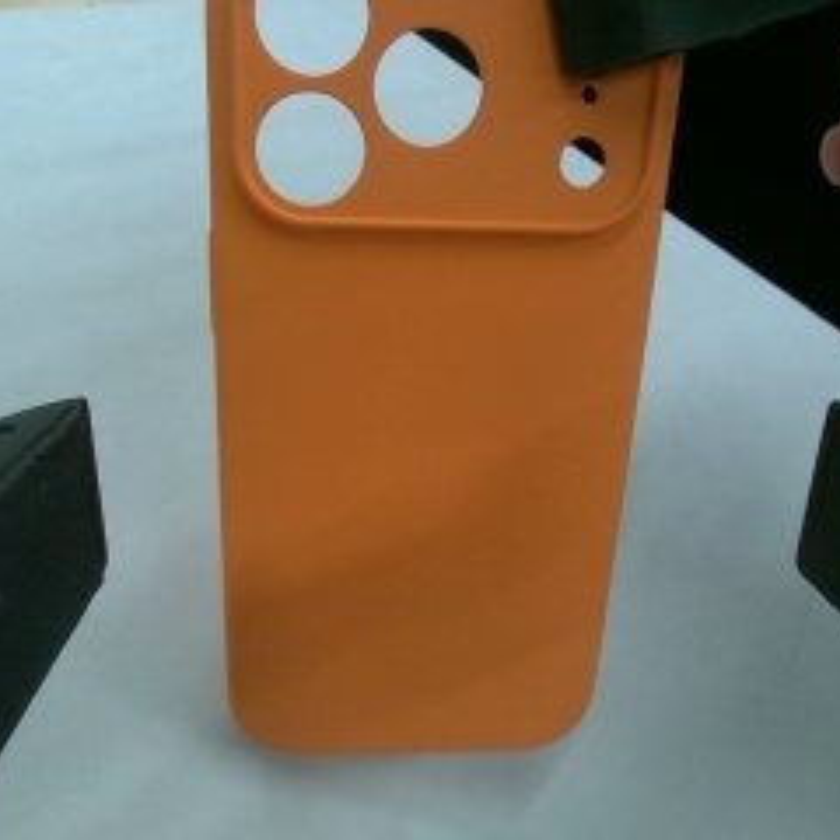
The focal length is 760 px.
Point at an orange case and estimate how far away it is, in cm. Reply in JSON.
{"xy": [428, 306], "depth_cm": 12.3}
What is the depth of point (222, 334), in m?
0.123
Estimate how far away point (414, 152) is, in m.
0.117
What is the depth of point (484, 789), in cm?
17.6
